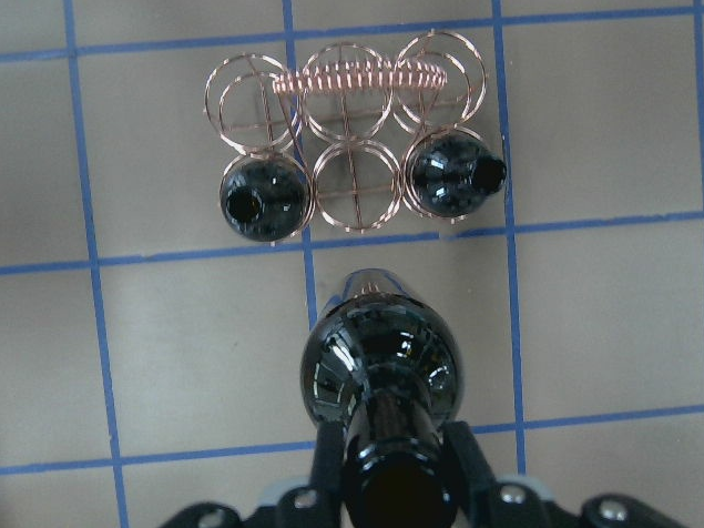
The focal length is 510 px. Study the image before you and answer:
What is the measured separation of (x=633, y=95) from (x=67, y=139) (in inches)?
25.58

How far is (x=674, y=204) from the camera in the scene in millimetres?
599

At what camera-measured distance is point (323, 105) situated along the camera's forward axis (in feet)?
1.904

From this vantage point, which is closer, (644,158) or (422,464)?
(422,464)

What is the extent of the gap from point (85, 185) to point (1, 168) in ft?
0.315

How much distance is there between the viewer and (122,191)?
0.585 m

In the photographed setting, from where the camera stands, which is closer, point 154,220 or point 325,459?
point 325,459

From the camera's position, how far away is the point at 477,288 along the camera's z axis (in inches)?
23.73

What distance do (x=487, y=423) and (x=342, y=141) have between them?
377 mm

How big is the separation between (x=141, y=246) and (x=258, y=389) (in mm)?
214

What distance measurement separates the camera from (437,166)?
0.422 m

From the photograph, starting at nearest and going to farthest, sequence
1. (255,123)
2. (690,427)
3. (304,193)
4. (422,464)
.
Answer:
(422,464), (304,193), (255,123), (690,427)

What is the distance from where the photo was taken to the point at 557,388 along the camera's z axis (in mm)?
615

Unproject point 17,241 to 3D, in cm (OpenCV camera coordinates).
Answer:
(-38.2, -2.6, 58.7)

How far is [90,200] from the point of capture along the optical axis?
1.920 feet

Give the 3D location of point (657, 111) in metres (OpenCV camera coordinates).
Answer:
(0.357, -0.178, 0.589)

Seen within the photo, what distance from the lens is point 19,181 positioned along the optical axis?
1.907 feet

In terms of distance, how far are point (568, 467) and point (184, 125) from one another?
610 millimetres

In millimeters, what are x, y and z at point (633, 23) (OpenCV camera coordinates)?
(324, -276, 580)

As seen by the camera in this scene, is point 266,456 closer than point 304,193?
No

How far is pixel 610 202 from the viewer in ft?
1.959

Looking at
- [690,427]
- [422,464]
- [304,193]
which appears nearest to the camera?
[422,464]

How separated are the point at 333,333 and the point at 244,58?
451 millimetres
